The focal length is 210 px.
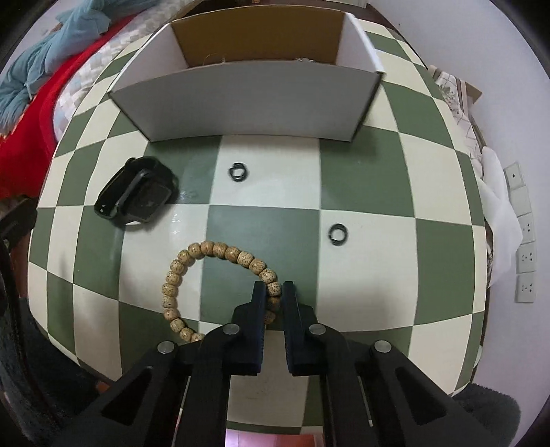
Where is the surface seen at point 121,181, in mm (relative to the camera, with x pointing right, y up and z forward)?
(-124, 42, 136)

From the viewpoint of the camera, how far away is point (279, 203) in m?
0.142

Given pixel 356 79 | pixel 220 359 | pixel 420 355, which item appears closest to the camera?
pixel 220 359

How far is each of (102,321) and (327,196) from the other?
21.6cm

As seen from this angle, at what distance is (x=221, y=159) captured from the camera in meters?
0.151

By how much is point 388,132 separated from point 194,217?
0.177 meters

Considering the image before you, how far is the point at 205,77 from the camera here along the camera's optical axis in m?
0.095

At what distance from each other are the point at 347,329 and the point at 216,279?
93 mm

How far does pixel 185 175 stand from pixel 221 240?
6.1cm

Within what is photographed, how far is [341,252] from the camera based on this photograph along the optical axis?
134mm

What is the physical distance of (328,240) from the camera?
0.136 metres

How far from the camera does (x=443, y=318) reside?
119mm

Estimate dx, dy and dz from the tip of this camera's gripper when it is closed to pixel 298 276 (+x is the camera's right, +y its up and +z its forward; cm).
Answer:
(1.5, 0.9, 0.3)

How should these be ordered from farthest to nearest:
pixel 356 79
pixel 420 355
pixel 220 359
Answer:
pixel 420 355
pixel 356 79
pixel 220 359

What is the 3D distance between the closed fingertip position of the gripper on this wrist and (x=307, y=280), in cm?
2.1

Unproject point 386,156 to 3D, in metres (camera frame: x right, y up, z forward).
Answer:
(0.092, 0.062, 0.147)

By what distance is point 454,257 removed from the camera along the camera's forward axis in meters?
0.128

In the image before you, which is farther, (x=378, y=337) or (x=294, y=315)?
(x=378, y=337)

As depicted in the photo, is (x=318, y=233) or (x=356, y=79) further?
(x=318, y=233)

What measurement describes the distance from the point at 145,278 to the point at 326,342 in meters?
0.133

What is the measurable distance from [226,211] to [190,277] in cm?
5.2

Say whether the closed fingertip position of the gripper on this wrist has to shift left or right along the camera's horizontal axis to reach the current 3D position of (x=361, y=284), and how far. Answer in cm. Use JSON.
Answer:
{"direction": "right", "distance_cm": 5.7}

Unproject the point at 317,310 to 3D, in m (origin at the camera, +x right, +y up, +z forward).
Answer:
(0.028, -0.049, 0.128)

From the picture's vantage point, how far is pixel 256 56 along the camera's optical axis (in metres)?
0.171

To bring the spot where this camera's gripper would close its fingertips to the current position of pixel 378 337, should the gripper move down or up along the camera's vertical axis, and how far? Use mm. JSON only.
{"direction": "down", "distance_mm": 35}

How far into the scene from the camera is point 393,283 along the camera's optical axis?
12.8cm
